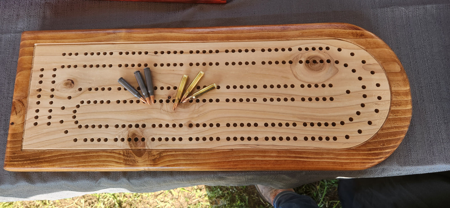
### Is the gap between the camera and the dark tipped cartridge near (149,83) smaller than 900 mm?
Yes

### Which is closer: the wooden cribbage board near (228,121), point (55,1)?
The wooden cribbage board near (228,121)

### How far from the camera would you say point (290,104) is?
488 mm

